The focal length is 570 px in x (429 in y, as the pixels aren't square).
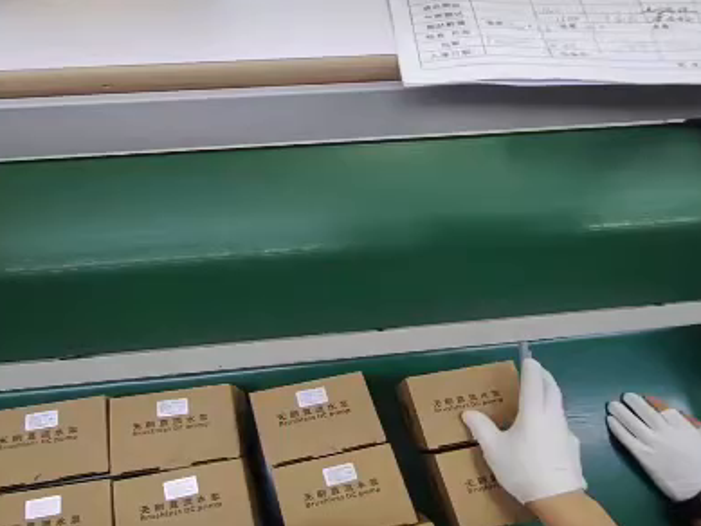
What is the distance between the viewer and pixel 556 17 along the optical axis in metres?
0.23

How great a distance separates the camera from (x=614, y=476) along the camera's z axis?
0.68m

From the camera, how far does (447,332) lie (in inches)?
24.12

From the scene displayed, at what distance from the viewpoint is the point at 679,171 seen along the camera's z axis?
0.93m

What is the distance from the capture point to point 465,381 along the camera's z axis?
23.84 inches

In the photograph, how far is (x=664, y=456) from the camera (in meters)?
0.65

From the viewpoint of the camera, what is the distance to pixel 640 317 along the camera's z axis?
694 millimetres

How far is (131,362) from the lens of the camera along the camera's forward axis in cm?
59.6

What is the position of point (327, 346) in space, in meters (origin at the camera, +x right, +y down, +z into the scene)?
(-0.024, 0.119, 0.603)

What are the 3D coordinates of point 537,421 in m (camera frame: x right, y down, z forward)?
(0.180, 0.202, 0.538)

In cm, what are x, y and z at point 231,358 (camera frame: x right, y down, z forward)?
(-12.5, 13.3, 59.6)

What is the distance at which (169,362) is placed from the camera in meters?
0.59
